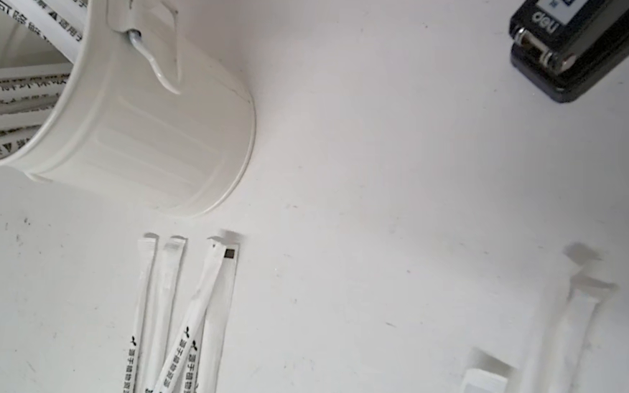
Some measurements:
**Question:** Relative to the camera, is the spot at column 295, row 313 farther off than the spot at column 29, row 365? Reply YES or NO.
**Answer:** NO

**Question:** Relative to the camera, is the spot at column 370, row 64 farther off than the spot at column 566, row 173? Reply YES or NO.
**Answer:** YES

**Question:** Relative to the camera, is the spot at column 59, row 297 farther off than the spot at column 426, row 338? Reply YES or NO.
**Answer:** YES

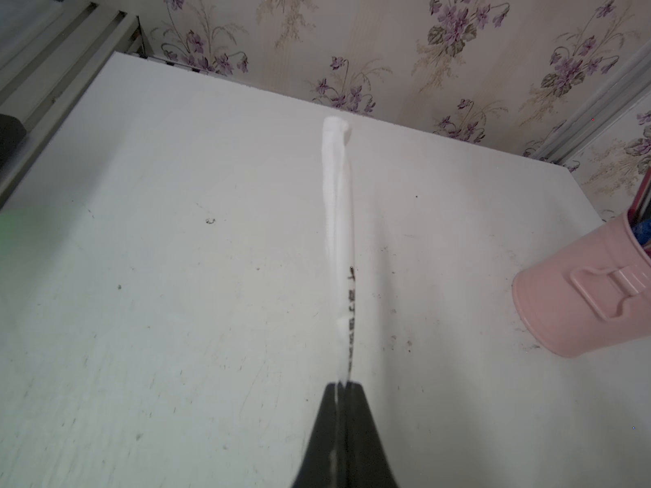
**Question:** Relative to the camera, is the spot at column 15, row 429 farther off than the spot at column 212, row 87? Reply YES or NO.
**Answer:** NO

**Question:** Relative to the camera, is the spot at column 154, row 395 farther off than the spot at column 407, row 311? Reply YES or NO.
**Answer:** NO

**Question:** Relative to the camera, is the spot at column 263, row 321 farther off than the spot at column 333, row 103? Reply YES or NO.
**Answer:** NO

